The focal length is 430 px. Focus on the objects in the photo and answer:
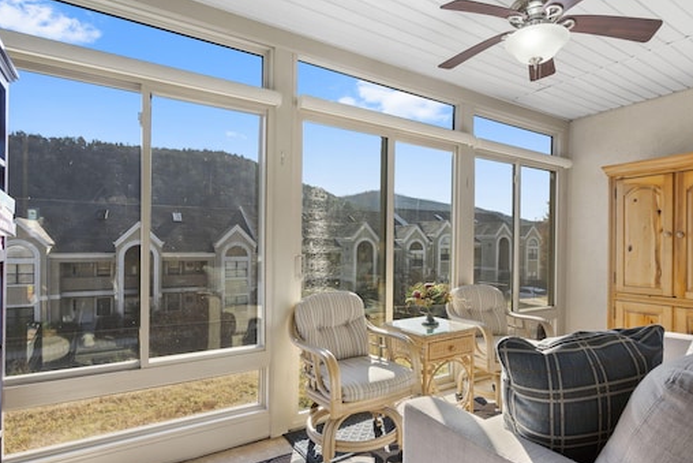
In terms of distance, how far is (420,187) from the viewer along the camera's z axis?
11.7 feet

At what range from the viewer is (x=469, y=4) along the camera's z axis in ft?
6.13

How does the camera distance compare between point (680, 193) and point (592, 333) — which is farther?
point (680, 193)

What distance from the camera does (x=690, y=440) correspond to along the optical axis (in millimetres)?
833

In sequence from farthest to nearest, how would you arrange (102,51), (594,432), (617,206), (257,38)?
(617,206), (257,38), (102,51), (594,432)

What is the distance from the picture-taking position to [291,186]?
288 cm

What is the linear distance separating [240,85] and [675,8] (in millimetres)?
2524

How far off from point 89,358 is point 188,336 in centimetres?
49

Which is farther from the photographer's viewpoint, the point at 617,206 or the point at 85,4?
the point at 617,206

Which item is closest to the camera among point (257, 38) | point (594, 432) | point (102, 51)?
point (594, 432)

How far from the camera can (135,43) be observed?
2.48 meters

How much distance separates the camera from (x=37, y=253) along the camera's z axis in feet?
7.35

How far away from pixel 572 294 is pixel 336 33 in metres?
3.49

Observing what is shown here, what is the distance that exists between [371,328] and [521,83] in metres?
2.36

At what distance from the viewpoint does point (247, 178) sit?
2.82m

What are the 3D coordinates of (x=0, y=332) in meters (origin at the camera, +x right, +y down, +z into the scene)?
(-1.34, 0.39, 1.77)

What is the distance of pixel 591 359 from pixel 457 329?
1758 millimetres

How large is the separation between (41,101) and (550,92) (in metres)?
3.61

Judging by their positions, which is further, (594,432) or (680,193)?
(680,193)

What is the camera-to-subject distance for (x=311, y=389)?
2464 mm

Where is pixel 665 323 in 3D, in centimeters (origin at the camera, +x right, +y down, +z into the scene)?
(248, 71, 317)

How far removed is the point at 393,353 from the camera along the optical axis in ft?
9.30

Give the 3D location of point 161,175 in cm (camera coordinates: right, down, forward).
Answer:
(-104, -31, 256)
